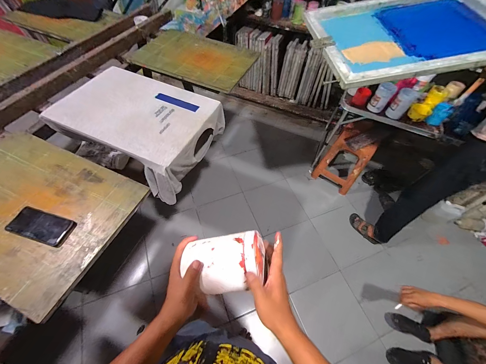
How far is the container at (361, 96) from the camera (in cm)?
129.4
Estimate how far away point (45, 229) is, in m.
0.574
